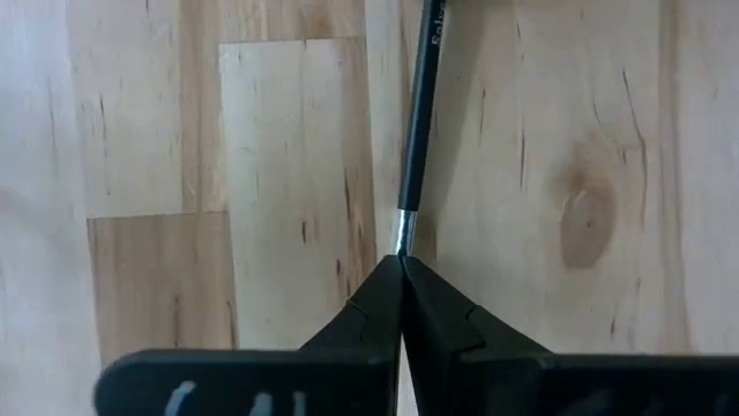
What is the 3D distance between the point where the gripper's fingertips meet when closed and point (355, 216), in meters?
0.024

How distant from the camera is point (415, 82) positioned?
107 millimetres

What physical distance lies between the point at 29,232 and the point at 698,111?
0.207m

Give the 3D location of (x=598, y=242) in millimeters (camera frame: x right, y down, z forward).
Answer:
(70, 9, 115)

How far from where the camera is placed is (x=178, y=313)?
0.115m

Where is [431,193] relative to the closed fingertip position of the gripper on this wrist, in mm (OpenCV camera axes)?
(8, -25, 4)

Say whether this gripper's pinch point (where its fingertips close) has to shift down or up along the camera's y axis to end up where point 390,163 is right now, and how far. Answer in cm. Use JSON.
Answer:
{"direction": "up", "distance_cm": 3.4}

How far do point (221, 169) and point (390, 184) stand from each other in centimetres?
5.1

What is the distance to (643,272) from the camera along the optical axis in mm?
116

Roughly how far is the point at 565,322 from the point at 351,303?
0.079 m

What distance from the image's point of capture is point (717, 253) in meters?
0.116

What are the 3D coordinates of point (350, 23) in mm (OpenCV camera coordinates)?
(-6, -56, 110)

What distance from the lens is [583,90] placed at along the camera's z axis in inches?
4.41

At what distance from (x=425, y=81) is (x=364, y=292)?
0.063 metres

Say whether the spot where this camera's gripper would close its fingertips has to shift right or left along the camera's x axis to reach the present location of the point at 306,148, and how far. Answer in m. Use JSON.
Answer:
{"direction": "left", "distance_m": 0.030}

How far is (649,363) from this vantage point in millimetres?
36

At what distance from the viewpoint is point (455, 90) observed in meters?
0.112

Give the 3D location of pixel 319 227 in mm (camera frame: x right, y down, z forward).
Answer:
(-16, 5, 114)

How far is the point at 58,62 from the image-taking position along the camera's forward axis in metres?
0.110

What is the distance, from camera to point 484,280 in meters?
0.115

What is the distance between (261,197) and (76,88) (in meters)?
0.063

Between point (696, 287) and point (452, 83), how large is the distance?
0.100 metres
